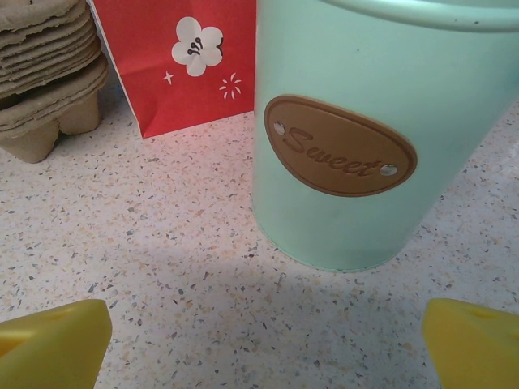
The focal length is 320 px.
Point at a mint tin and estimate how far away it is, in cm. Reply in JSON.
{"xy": [341, 162], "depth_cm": 11.2}
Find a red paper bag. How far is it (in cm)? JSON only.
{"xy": [186, 56], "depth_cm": 20.7}
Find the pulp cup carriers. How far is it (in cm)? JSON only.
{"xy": [48, 73], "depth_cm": 17.4}
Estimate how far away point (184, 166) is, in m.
0.225
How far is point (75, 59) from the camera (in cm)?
18.2
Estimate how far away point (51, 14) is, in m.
0.162
